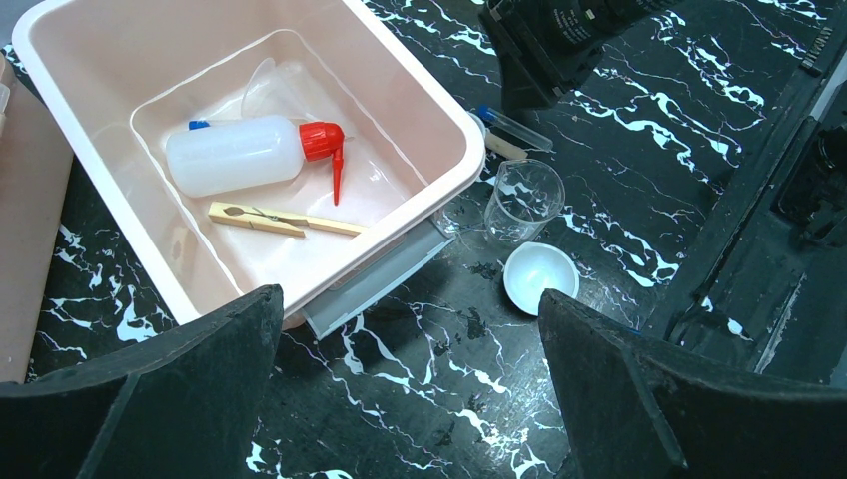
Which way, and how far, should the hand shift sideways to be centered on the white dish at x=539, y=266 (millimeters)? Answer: 112 to the right
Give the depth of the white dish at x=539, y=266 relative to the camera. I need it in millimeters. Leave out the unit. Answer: 382
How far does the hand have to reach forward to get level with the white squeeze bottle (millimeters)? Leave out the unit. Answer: 218
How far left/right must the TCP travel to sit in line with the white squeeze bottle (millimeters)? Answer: 146 to the left
